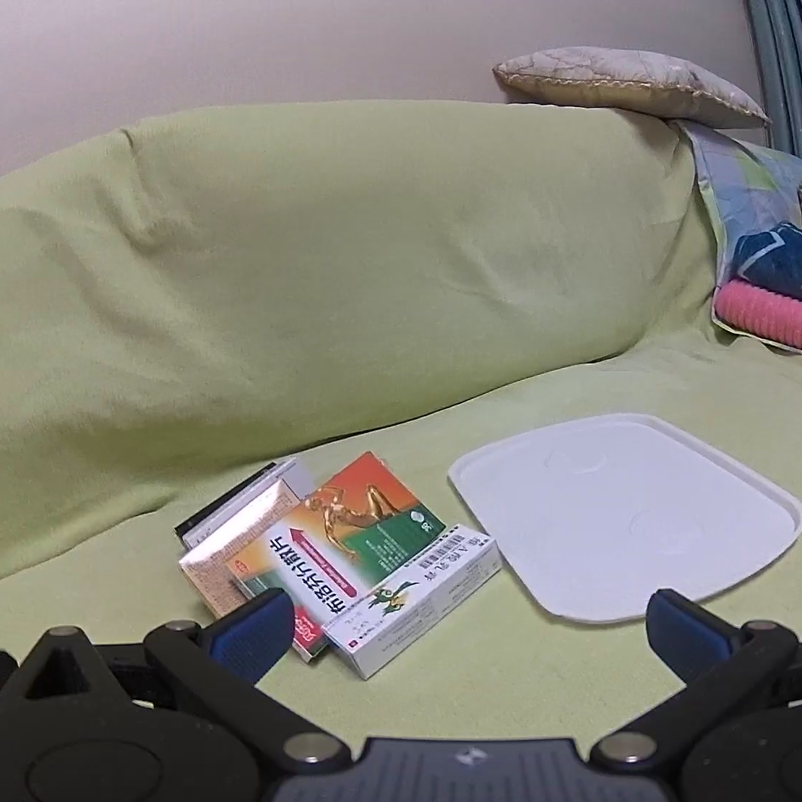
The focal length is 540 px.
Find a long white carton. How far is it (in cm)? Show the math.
Position in the image: (460, 559)
Edges: (396, 570), (436, 622)
Apparent span = sqrt((436 - 396)^2 + (622 - 570)^2) = 66 px
True span: about 4.0 cm
Distance = focal length * true span / apparent span = 540 * 4.0 / 66 = 32.7 cm
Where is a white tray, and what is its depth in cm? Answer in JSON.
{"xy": [605, 510], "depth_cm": 39.4}
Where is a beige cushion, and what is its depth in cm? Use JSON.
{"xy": [584, 76], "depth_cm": 81.1}
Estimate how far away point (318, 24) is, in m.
0.737
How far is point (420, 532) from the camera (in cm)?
35.2
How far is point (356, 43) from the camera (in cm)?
79.0
